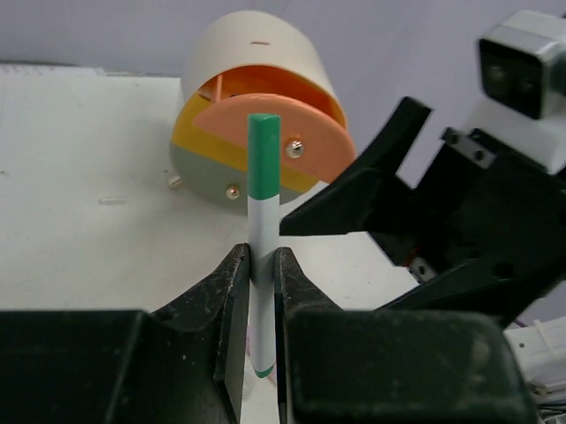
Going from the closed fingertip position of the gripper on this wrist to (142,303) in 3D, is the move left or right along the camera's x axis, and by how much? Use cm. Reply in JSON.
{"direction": "left", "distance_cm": 15.1}

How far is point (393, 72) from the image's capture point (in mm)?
738

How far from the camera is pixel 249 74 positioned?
407mm

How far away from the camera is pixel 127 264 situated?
42.3 cm

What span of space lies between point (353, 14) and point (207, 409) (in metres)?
0.850

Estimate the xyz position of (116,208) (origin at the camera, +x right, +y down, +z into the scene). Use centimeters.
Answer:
(-21.3, -1.0, 46.0)

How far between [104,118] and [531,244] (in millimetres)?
572

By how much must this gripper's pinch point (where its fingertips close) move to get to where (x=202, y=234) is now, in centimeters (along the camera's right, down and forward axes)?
(-10.5, 1.2, 36.7)

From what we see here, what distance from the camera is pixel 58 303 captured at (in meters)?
0.356

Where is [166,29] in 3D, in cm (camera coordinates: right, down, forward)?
(-21.1, -35.7, 66.1)

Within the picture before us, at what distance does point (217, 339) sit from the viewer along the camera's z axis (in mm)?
69

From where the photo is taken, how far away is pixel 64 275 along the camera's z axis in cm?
37.5

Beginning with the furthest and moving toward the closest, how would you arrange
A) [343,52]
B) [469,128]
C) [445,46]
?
1. [343,52]
2. [445,46]
3. [469,128]

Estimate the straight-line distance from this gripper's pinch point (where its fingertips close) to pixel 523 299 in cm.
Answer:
12.6

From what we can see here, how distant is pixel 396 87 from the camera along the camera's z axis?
0.743 m

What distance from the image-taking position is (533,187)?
6.56 inches

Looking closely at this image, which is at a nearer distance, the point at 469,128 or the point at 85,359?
the point at 85,359

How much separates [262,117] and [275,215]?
38mm

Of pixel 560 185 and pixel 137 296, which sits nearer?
pixel 560 185

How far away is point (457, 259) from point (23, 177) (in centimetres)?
46.8

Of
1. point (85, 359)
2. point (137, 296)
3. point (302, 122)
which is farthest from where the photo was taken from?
point (137, 296)

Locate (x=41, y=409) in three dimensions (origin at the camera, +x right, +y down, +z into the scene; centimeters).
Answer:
(-2.0, 1.7, 2.9)

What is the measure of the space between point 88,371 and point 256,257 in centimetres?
11.5

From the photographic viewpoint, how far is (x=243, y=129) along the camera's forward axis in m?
0.378

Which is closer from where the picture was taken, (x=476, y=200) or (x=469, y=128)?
(x=476, y=200)

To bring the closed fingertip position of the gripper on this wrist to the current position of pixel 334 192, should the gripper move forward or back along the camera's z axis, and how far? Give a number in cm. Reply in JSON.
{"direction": "forward", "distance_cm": 7.5}

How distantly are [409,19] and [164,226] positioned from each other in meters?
0.625
